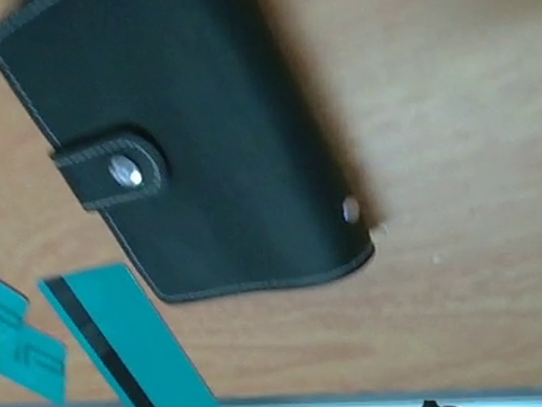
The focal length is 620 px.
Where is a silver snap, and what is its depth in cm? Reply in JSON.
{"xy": [128, 175], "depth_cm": 17.8}
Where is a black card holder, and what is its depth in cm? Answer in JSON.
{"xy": [145, 65], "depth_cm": 15.7}
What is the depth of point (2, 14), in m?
0.19
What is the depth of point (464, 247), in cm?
16.9
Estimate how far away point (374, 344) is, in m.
0.20
